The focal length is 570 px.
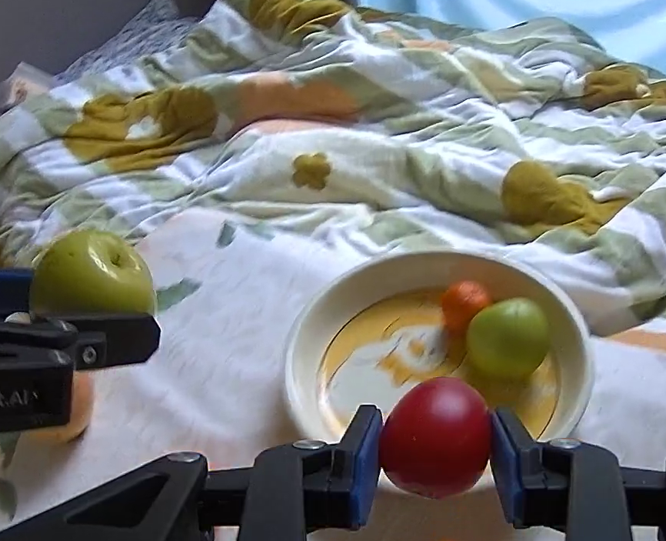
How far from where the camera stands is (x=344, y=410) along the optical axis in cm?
35.7

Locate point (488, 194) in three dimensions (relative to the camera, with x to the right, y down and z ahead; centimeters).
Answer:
(21.2, -10.6, 76.3)

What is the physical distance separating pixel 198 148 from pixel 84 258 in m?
0.907

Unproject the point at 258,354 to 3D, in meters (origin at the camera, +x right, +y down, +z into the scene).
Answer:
(-0.054, 0.060, 0.411)

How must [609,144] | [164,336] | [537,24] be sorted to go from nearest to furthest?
[164,336] < [609,144] < [537,24]

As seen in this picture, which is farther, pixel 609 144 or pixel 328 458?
pixel 609 144

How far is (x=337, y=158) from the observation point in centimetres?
85.7

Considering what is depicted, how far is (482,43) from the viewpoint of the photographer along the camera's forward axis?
1.158 metres

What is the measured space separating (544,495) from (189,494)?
6.0 centimetres

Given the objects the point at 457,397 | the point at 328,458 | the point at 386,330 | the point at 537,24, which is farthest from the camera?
the point at 537,24

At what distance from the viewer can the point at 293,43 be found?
1.091 metres

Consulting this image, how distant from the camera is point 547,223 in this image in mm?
714

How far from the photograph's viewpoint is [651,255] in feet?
1.986

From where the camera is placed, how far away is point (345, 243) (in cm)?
77.1

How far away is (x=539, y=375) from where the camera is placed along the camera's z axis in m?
0.349

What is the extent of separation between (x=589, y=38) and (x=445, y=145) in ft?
2.003

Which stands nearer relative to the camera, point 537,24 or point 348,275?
point 348,275

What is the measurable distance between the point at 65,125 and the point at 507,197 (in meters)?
0.824

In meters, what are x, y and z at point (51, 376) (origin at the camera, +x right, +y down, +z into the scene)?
(-0.069, 0.025, 0.125)

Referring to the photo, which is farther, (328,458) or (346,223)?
(346,223)

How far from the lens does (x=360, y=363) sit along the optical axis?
0.383 metres

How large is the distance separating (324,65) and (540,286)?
0.745 meters

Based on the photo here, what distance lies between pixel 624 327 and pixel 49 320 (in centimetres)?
59.8
